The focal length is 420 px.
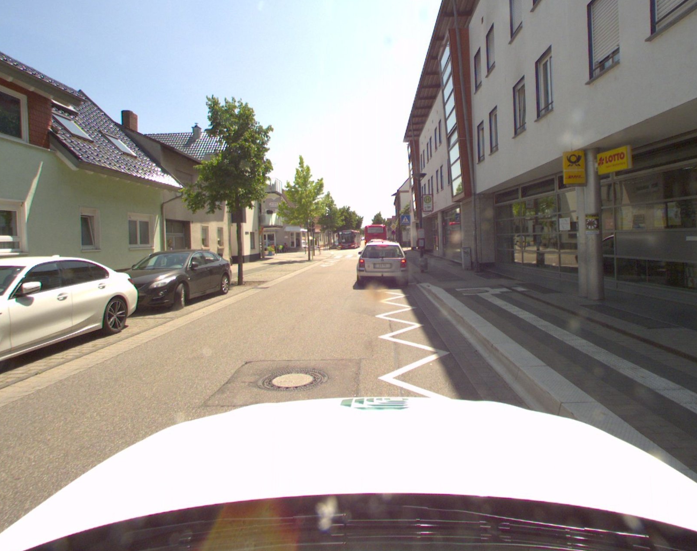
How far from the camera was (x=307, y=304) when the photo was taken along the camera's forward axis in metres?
10.1

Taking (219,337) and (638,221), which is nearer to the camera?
(219,337)

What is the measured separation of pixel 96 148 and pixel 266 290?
7739 millimetres

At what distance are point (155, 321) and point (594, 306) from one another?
8.40 meters

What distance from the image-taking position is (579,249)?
8.66m

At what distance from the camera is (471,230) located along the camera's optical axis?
18.0 metres

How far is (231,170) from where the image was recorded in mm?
14965

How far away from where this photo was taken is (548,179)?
13108 millimetres

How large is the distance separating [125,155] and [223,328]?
12.1m

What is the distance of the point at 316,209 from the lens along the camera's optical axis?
32.8 meters

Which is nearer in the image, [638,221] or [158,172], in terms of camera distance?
[638,221]

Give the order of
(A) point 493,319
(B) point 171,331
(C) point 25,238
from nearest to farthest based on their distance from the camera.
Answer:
(A) point 493,319 → (B) point 171,331 → (C) point 25,238

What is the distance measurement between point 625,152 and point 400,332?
639cm

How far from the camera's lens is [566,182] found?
26.8 feet

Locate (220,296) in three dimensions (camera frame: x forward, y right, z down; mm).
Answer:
(12665, -3745, 572)

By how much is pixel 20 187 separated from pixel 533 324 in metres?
13.2

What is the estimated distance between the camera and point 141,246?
18021 mm

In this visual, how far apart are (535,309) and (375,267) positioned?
627cm

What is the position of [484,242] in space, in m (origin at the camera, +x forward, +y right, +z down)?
(16.79, 5.58, -1.33)

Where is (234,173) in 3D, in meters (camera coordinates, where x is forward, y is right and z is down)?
(15.34, -4.13, -3.71)

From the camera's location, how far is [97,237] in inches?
591

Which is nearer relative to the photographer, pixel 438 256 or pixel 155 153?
pixel 155 153

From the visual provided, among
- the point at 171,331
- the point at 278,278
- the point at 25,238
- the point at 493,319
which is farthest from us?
the point at 278,278
